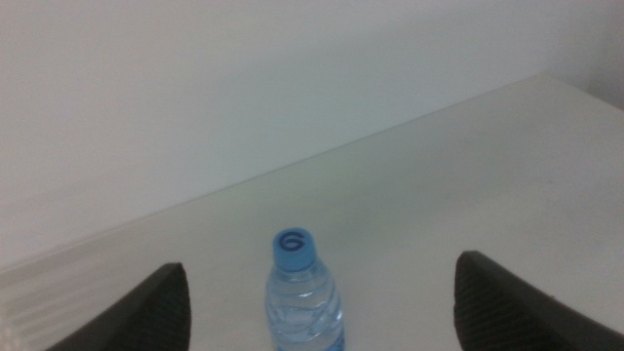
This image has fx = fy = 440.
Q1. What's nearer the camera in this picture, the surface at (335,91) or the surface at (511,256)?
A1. The surface at (511,256).

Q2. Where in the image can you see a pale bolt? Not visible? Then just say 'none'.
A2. none

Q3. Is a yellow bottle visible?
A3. No.

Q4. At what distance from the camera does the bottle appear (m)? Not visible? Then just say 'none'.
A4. 0.329 metres.

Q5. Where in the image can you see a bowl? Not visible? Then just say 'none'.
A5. none

